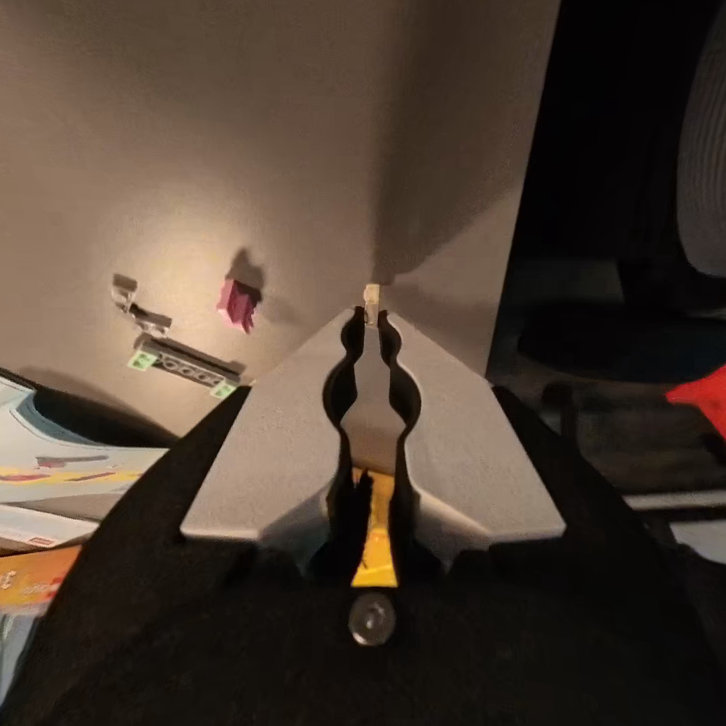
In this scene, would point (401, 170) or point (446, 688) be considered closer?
point (446, 688)

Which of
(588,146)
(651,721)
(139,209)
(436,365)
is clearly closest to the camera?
(651,721)

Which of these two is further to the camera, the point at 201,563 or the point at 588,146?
the point at 588,146

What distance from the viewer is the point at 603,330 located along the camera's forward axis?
0.338 meters

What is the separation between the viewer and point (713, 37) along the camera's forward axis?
0.513 feet

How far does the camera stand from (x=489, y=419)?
86 mm

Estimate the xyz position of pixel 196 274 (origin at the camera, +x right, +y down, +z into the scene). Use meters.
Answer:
(-0.063, -0.034, 0.150)

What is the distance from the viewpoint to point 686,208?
213mm

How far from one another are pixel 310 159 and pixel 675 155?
0.699ft

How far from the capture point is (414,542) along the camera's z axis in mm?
78

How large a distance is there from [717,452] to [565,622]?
8.489 ft

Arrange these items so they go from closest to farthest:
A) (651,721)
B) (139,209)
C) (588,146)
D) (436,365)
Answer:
(651,721) < (436,365) < (139,209) < (588,146)

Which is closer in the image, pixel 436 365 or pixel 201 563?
pixel 201 563

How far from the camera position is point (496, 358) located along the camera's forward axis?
131.9 centimetres

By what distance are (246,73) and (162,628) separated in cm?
11.6

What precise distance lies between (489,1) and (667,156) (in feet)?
0.617

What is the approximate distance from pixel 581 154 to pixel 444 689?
0.844 ft

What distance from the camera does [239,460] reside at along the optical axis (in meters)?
0.078

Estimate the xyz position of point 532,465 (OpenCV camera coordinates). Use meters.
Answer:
(0.033, 0.020, 0.075)

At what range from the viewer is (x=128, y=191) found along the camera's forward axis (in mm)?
122

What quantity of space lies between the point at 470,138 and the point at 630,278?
12.72 inches

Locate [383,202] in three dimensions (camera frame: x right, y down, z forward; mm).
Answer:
(7, -53, 126)

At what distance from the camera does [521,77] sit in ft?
0.318
